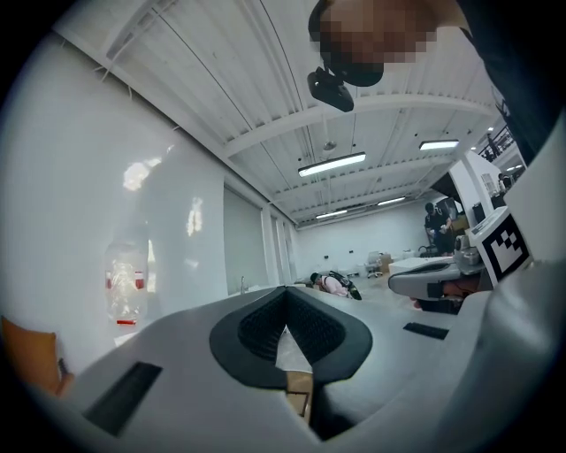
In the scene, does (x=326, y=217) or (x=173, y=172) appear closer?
(x=173, y=172)

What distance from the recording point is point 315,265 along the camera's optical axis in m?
4.719

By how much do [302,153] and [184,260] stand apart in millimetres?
2375

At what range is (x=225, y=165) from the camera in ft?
6.699

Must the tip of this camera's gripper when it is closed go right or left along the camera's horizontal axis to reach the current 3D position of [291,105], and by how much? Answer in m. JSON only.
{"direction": "right", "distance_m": 0.070}

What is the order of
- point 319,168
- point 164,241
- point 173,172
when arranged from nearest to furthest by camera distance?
point 164,241 → point 173,172 → point 319,168

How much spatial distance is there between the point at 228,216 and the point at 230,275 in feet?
3.192

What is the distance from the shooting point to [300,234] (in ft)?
16.656

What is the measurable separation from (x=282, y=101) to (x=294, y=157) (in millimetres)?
1072

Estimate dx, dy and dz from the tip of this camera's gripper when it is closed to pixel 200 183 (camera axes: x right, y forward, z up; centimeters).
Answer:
(-107.5, 136.4, 57.1)

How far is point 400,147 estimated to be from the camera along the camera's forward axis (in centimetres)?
208.6

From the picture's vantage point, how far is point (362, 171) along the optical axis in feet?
9.516

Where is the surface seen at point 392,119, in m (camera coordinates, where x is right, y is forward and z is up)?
(1.754, 1.485, 1.723)

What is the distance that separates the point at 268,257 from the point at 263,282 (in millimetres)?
650

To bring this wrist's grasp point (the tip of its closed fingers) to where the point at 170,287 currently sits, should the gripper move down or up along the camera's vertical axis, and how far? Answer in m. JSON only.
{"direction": "down", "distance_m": 0.490}

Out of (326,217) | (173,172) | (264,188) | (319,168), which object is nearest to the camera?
(173,172)

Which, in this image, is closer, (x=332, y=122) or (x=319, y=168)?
(x=332, y=122)

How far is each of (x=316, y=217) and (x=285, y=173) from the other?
2265 millimetres

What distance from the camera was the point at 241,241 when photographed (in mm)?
2385

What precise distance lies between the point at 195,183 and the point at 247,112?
1097 mm

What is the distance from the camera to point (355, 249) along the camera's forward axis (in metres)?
4.384

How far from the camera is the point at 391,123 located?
5.111 ft

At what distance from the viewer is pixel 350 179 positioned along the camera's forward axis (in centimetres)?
298.5

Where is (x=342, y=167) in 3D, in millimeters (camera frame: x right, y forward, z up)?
(1305, 2759, 1299)

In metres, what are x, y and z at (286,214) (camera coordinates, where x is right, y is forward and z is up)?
(0.059, 4.379, 0.336)

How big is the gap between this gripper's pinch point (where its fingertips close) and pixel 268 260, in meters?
3.221
